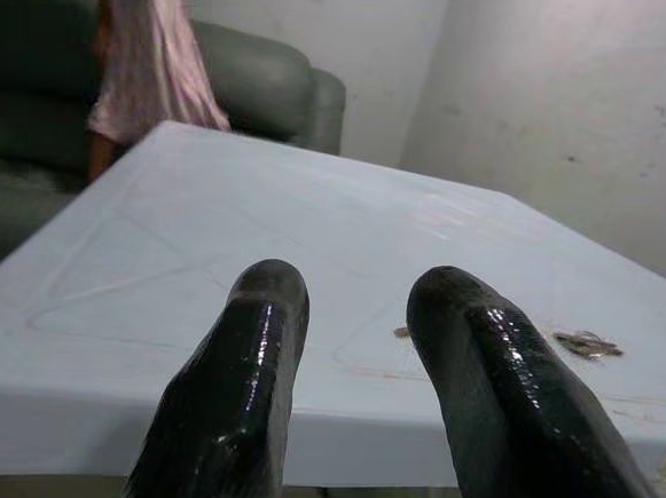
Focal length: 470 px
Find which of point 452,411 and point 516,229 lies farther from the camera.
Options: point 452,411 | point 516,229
point 516,229

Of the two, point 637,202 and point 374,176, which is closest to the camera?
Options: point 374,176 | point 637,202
point 374,176

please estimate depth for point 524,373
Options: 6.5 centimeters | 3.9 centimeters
6.5 centimeters

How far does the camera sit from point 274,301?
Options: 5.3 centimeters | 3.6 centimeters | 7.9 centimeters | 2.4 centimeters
7.9 centimeters

